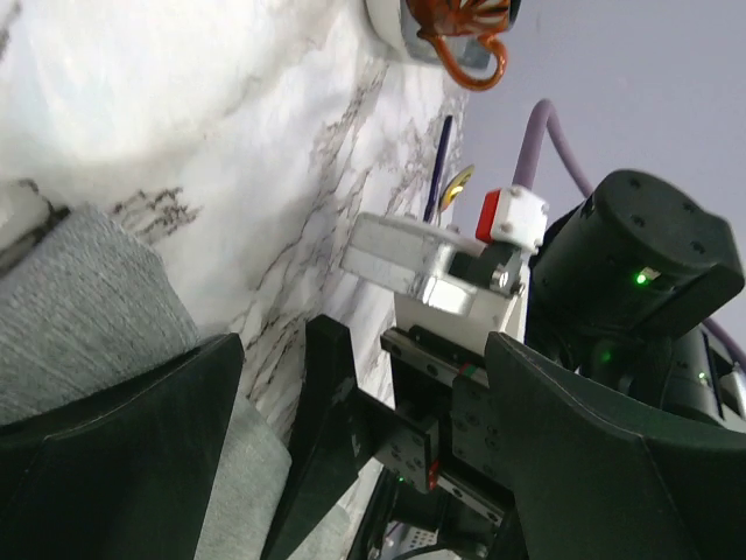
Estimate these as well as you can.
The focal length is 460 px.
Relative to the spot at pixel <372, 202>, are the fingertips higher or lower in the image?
The fingertips are lower in the image.
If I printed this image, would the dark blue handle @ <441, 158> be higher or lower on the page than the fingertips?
In the image, the dark blue handle @ <441, 158> appears higher than the fingertips.
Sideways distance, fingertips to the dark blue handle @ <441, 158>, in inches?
Estimate: 2.9 in to the right.
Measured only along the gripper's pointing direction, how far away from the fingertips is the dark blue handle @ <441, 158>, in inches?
12.3 in from the fingertips.
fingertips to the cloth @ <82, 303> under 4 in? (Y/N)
Y
